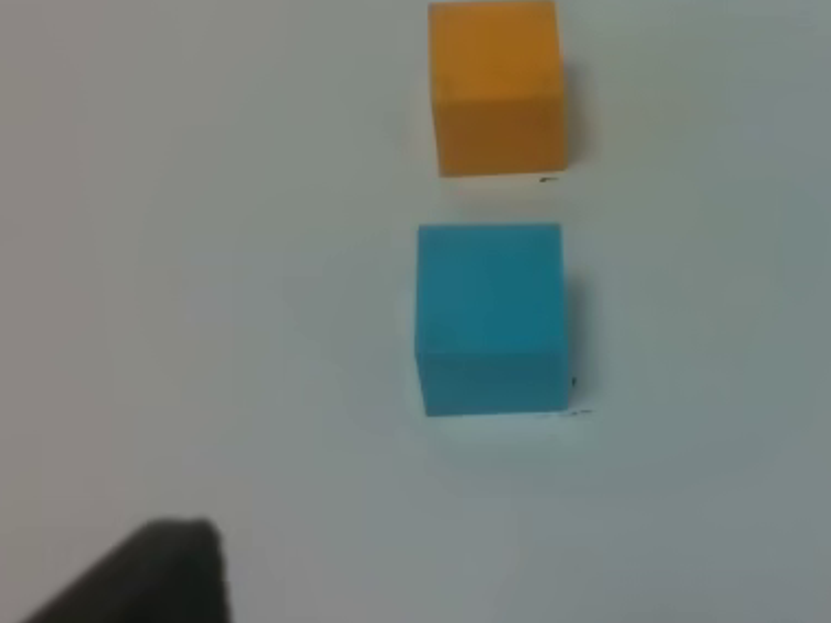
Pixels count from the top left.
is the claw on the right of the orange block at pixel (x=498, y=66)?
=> Yes
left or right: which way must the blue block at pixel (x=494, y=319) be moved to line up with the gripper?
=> right
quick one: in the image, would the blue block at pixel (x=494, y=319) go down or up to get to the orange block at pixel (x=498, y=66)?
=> up
